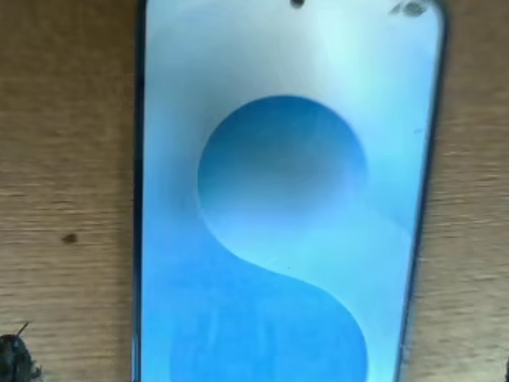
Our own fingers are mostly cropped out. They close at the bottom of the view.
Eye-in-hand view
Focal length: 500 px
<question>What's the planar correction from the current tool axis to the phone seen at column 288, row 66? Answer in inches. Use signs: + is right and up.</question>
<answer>0.1, 1.8</answer>
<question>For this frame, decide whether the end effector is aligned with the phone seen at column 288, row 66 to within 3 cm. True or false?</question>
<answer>false</answer>
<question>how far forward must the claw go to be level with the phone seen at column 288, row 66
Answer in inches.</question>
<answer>2.1</answer>
